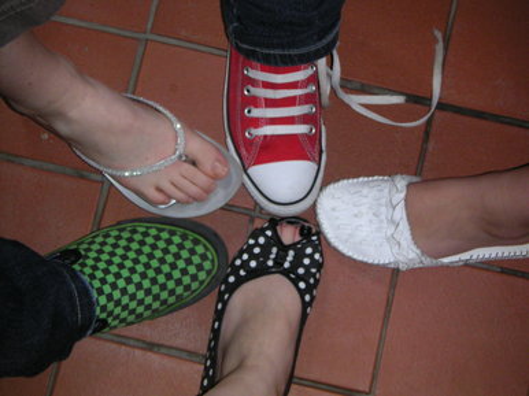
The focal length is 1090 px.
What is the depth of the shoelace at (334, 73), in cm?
110.9
